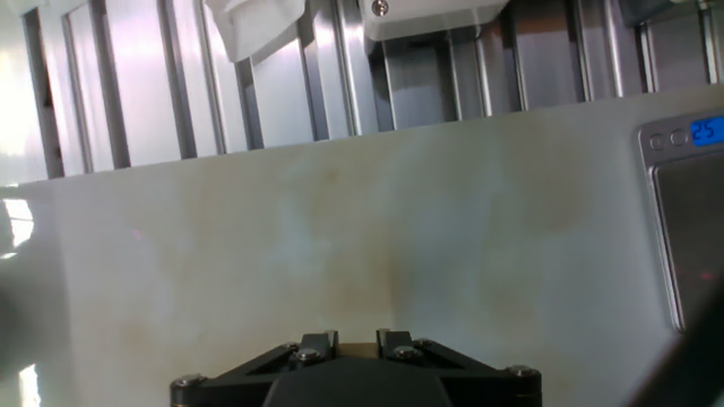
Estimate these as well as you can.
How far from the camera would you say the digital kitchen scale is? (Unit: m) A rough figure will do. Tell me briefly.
Looks like 0.29 m.
